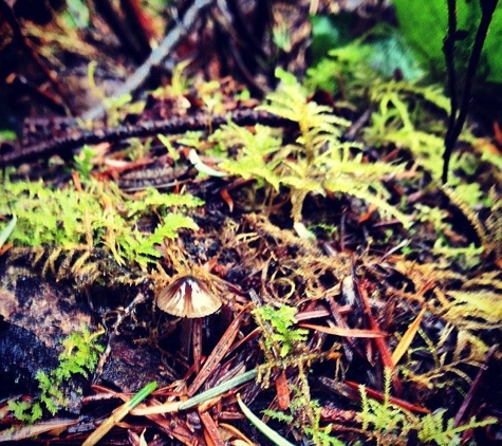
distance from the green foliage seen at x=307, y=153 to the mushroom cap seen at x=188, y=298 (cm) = 5.2
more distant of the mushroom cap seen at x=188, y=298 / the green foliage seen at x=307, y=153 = green foliage
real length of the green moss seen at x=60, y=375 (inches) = 1.0
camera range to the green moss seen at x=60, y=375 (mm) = 114
